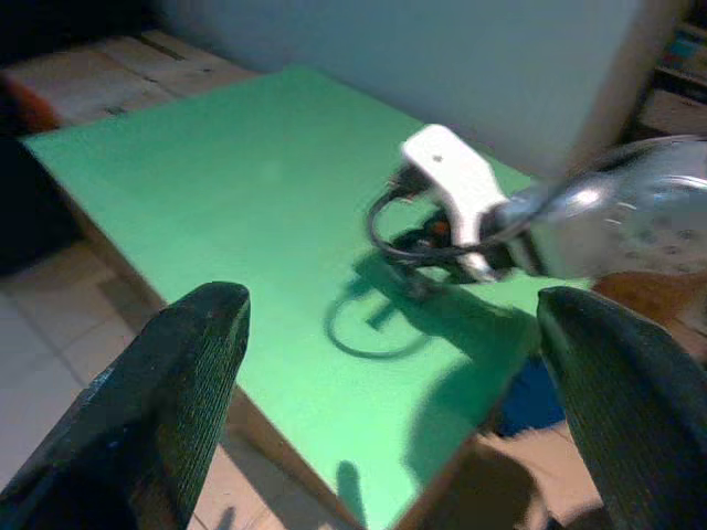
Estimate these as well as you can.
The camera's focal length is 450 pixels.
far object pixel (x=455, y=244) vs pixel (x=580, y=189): pixel (x=455, y=244)
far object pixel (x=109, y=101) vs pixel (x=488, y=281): pixel (x=109, y=101)
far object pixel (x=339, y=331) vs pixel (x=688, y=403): pixel (x=339, y=331)
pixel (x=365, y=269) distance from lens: 41.9 centimetres
